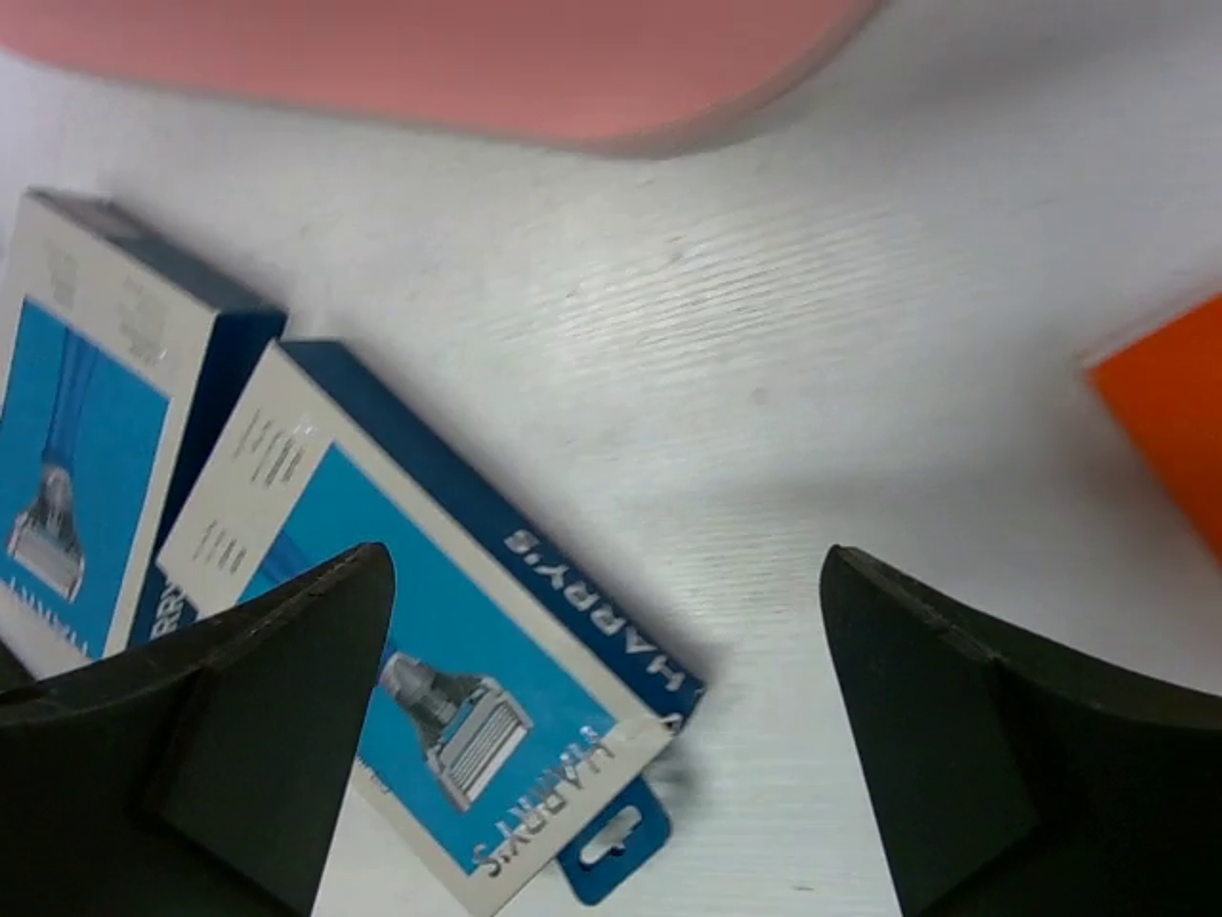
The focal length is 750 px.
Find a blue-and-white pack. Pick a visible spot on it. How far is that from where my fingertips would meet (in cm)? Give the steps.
Where the fingertips would meet: at (592, 550), depth ≈ 14.9 cm
Blue-and-white pack: at (524, 705), depth ≈ 24.2 cm
Ahead = object depth - fingertip depth = 24.2 - 14.9 = 9.3 cm
Right of the fingertips ≈ -2.4 cm
Down from the fingertips ≈ 6.2 cm
Straight-line distance = √(ahead² + right² + down²) = √(9.3² + (-2.4)² + 6.2²) = 11.4 cm
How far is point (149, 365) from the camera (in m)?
0.284
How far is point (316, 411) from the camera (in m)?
0.255
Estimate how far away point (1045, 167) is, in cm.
19.5
